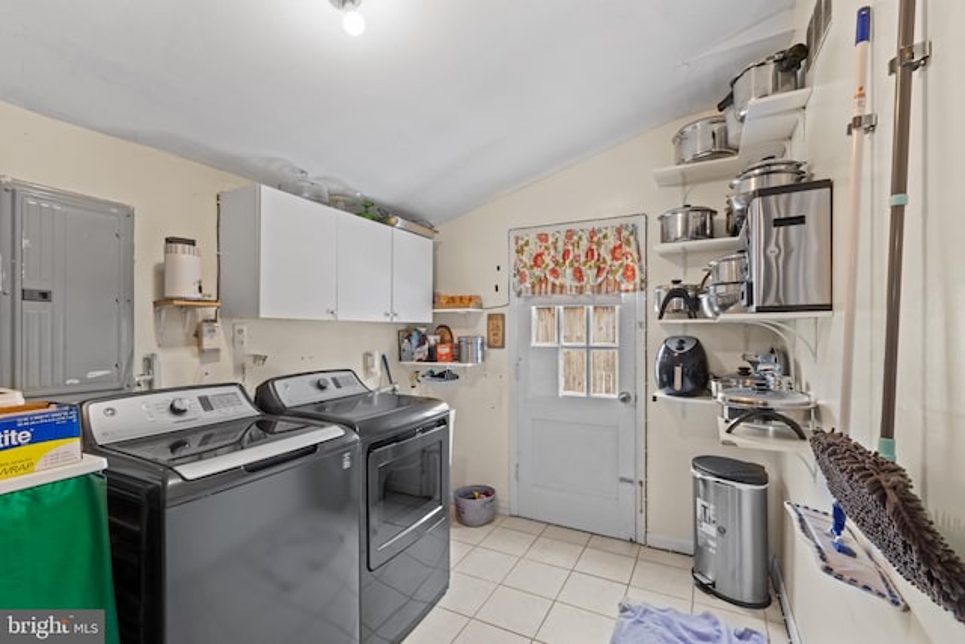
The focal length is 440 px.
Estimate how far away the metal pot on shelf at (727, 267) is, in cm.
175.1
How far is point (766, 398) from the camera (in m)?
1.559
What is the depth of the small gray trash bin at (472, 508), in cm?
323.2
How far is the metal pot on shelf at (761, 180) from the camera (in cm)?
154.7
